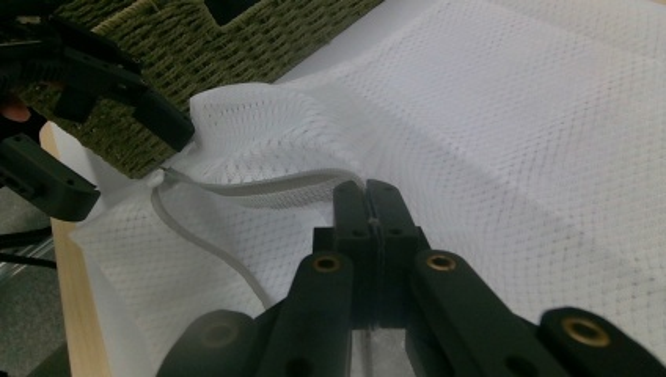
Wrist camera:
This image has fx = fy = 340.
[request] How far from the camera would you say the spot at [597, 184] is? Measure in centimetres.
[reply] 21.1
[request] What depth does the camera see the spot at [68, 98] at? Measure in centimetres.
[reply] 21.7
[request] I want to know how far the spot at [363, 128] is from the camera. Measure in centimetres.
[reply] 28.6
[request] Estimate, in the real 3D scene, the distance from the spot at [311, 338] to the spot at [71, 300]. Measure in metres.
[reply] 0.327
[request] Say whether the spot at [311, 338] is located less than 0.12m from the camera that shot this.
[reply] Yes.
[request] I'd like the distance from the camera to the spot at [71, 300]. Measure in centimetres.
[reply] 28.7
